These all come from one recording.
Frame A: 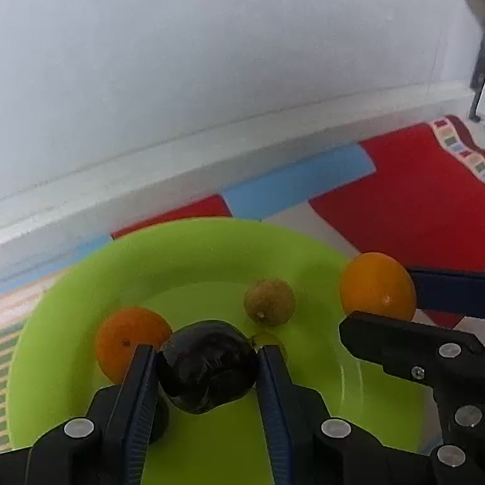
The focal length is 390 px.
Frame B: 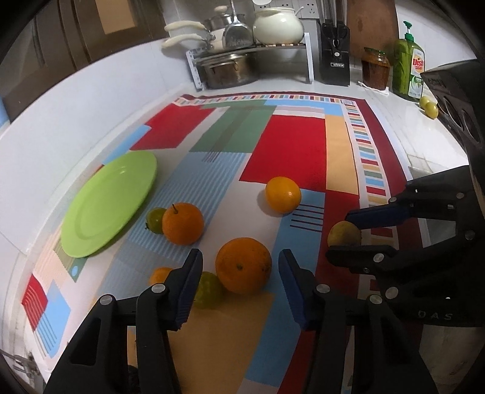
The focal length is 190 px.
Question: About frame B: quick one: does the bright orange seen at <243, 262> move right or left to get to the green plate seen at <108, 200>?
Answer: Left

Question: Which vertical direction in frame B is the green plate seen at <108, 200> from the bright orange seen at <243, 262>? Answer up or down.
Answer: Up

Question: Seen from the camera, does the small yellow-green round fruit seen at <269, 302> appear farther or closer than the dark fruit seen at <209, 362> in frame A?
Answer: Farther

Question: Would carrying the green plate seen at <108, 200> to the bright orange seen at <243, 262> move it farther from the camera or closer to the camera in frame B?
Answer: Closer

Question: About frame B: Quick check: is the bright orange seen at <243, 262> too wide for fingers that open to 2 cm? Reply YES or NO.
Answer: YES

